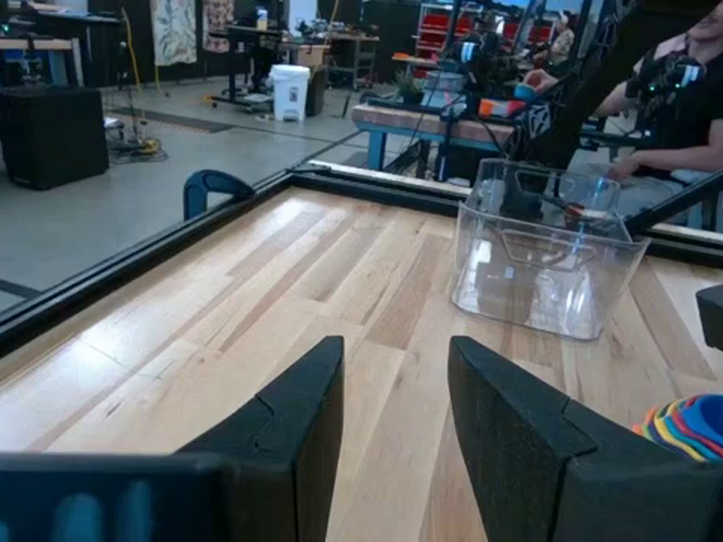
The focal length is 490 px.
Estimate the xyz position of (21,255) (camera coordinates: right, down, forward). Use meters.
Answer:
(-1.600, -0.074, 2.268)

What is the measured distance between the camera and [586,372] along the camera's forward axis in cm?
41.7

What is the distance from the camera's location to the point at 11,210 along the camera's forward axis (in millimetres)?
2713

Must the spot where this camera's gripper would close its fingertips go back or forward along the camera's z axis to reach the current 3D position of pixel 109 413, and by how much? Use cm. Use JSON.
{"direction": "forward", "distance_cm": 20.8}

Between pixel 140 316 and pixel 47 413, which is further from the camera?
pixel 140 316

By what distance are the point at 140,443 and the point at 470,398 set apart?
10.79 inches

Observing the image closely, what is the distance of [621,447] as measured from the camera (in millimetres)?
61

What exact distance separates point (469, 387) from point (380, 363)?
31.2 centimetres

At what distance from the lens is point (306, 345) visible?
0.409 meters

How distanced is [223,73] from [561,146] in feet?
17.279

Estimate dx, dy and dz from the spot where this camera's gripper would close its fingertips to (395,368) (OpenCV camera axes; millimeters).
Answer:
(18, 59, 286)

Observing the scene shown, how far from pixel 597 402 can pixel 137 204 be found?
10.039 feet

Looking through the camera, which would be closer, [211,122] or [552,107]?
[552,107]

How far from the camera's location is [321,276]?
1.729ft

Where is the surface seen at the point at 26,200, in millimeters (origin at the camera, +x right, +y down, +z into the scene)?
(-1980, -414, 2846)

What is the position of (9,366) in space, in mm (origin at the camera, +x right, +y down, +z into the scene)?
(-255, 69, 347)

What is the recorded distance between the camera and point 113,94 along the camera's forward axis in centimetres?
457.1

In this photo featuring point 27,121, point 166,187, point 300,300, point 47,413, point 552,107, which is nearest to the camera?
point 47,413

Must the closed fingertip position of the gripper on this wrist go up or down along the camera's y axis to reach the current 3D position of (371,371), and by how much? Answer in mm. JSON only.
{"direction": "down", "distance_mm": 60}

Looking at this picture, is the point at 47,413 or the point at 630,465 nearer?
the point at 630,465

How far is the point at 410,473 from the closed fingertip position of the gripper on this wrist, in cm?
21.9

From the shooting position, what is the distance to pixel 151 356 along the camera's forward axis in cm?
37.5

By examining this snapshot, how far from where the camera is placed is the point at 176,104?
491.9 centimetres

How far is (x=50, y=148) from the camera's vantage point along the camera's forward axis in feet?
9.616

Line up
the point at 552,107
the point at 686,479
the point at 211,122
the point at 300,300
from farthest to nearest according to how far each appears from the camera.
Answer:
the point at 211,122
the point at 552,107
the point at 300,300
the point at 686,479

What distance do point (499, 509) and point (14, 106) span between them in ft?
11.420

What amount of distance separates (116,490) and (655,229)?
0.845 meters
